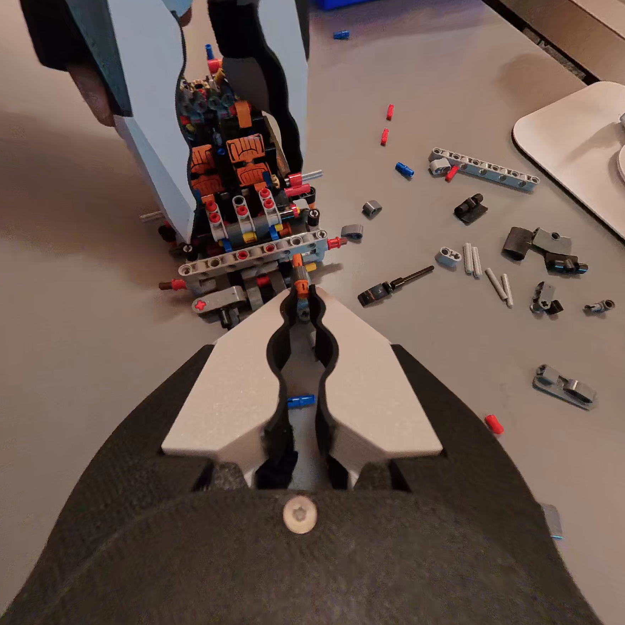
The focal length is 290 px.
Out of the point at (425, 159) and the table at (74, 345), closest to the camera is the table at (74, 345).
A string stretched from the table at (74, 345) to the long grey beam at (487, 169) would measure 0.32 meters.
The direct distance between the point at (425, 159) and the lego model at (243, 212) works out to 0.17 meters.
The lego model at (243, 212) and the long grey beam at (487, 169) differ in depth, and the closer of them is the lego model.
